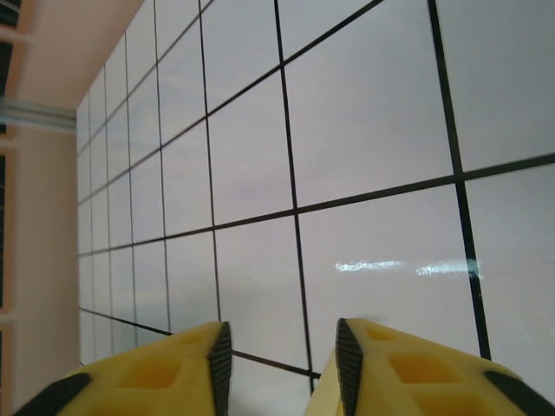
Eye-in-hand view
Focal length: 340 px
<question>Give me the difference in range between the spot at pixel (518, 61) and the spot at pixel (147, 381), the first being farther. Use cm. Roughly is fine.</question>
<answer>6 cm</answer>
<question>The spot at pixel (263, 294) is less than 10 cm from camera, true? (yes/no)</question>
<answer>no</answer>
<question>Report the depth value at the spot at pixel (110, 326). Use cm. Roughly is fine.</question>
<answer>50 cm</answer>
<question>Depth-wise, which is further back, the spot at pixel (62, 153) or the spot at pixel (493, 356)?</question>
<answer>the spot at pixel (62, 153)</answer>
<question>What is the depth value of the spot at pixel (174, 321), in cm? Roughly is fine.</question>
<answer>35 cm</answer>
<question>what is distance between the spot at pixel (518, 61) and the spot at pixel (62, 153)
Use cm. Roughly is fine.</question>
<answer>85 cm</answer>
